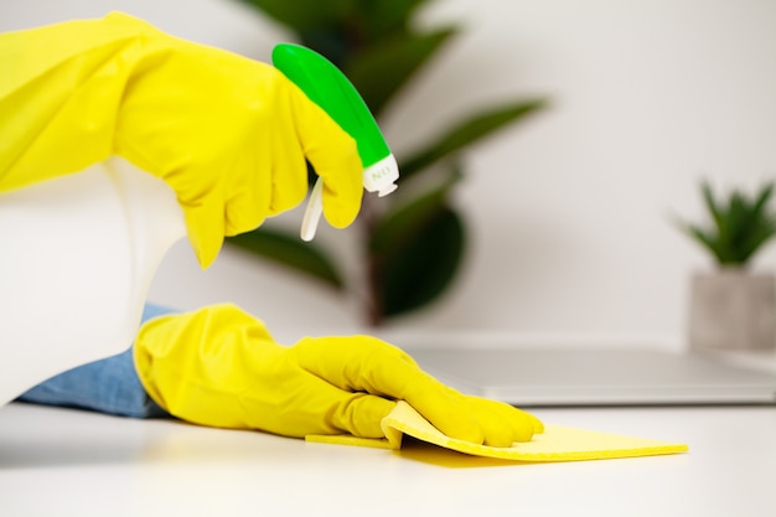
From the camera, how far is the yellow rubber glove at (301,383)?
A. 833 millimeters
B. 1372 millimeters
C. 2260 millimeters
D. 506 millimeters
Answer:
A.
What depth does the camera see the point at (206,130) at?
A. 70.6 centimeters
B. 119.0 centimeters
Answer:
A.
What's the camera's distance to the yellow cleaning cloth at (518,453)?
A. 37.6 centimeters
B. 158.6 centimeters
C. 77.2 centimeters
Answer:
C.
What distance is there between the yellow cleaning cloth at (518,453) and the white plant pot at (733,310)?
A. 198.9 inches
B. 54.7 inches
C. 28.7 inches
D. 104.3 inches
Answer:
C.
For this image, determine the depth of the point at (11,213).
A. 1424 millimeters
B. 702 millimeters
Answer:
B.
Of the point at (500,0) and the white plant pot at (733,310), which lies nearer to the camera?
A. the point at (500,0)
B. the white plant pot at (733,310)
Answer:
B.
